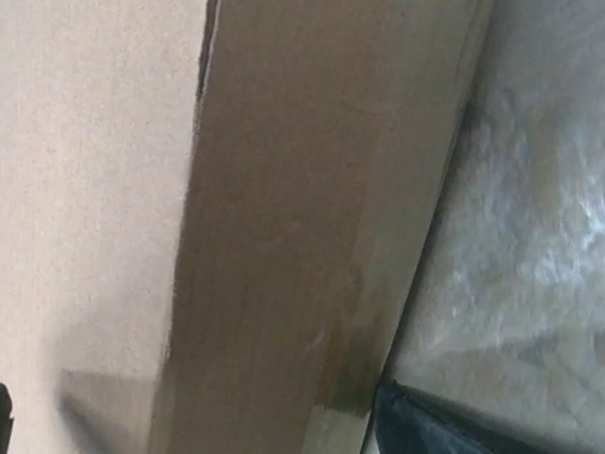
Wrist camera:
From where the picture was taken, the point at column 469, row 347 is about 13.9 centimetres away.
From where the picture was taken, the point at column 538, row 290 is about 12.8 centimetres away.
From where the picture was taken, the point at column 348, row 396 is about 13.9 centimetres away.
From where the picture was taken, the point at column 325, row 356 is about 12.7 centimetres away.
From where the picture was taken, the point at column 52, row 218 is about 13.4 centimetres away.
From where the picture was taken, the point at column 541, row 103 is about 12.4 centimetres away.
